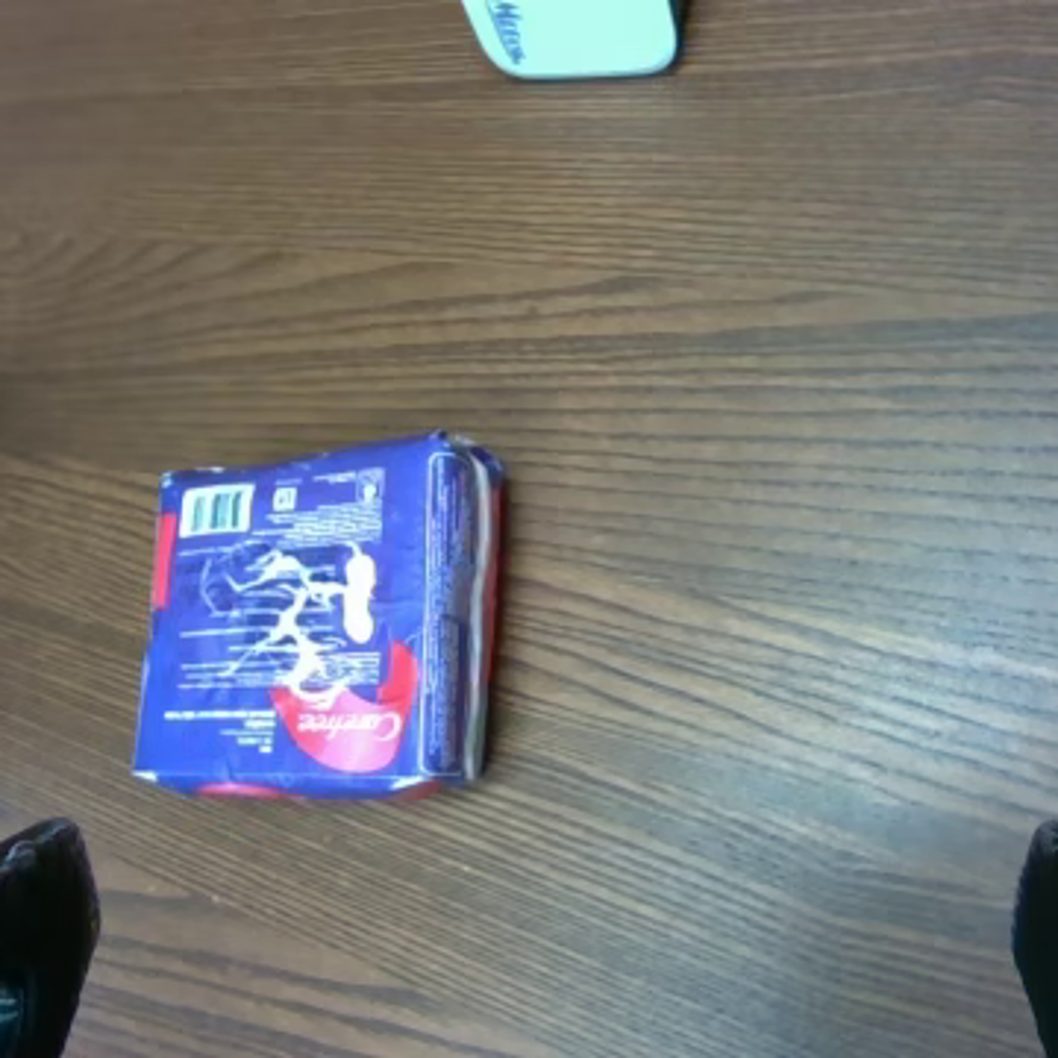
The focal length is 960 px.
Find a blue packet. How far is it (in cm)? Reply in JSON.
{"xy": [327, 553], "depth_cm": 33.0}
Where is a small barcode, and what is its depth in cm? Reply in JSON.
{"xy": [216, 509], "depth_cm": 35.4}
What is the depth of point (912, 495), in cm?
32.5
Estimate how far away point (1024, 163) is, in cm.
34.0
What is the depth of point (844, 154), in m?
0.367
